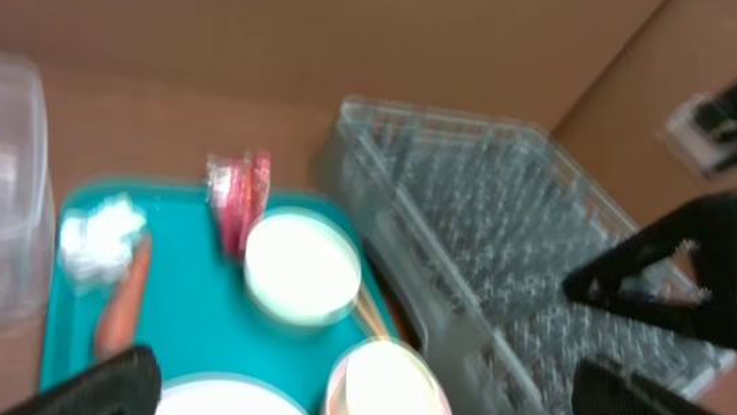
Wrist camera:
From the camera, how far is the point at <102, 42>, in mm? Estimated at 544 mm.
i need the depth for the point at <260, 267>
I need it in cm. Approximately 40 cm.
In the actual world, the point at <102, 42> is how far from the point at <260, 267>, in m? It comes to 0.38 m.
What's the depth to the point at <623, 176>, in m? Maybe 0.96 m.
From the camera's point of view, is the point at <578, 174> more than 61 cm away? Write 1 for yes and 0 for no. 1
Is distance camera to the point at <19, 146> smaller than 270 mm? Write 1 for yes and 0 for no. 0
